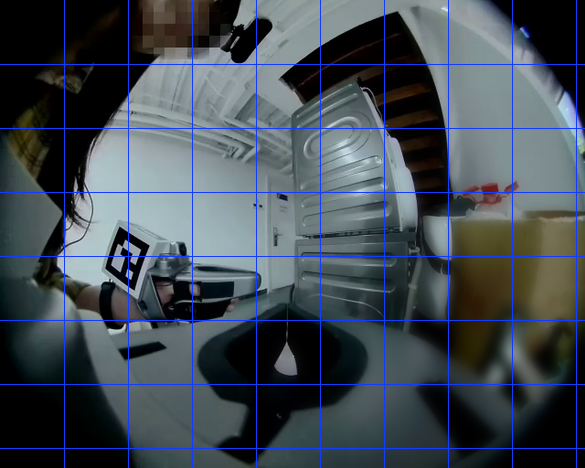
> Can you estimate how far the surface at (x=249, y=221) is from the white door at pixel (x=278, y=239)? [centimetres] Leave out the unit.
62
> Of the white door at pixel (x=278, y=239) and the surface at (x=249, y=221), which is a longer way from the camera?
white door at pixel (x=278, y=239)
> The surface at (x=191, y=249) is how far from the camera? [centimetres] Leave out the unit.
144
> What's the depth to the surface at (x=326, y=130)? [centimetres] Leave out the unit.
56
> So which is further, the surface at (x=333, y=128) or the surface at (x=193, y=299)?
surface at (x=333, y=128)
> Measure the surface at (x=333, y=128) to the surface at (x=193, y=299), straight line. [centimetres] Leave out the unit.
77
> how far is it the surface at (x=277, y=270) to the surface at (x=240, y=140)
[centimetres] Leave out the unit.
205
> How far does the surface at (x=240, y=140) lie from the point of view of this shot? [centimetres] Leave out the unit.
154
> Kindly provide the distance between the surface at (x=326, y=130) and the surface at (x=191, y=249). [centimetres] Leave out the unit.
175
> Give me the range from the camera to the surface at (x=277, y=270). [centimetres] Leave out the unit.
234
